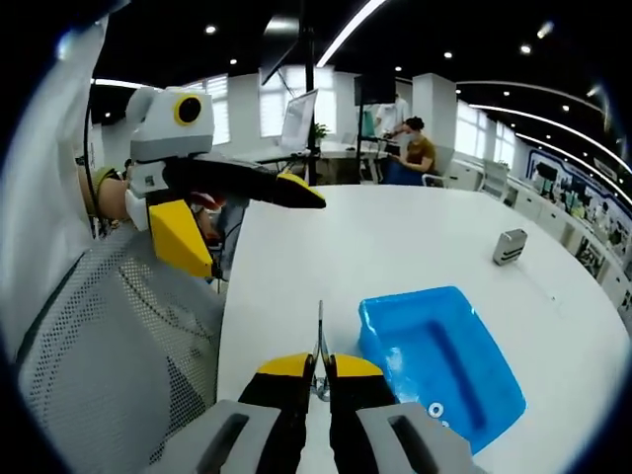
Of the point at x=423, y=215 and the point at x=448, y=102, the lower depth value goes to the point at x=423, y=215.
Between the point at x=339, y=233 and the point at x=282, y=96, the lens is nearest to the point at x=339, y=233.
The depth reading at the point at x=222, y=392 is 0.15 metres.
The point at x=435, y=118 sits 2.57 metres from the camera.
